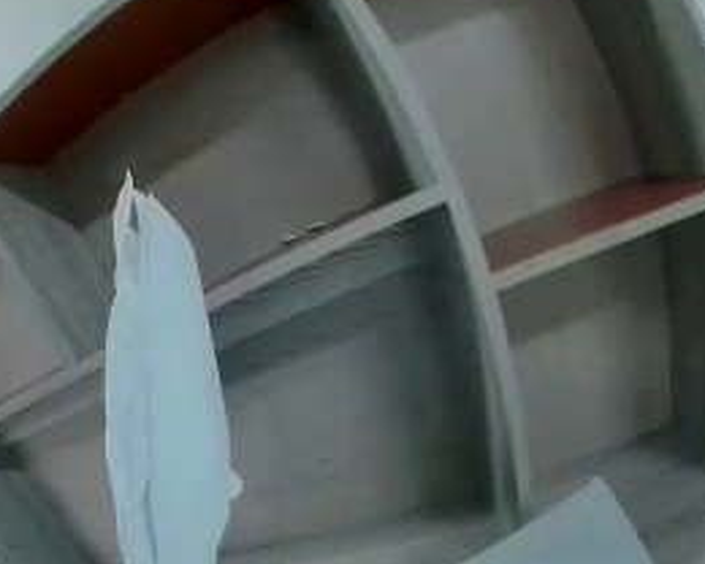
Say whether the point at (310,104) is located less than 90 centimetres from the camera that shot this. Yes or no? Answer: yes
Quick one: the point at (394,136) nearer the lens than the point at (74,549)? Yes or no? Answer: yes
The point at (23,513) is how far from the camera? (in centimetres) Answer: 38.0 centimetres
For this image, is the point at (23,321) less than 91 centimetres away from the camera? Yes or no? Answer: yes
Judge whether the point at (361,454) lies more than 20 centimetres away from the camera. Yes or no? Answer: yes
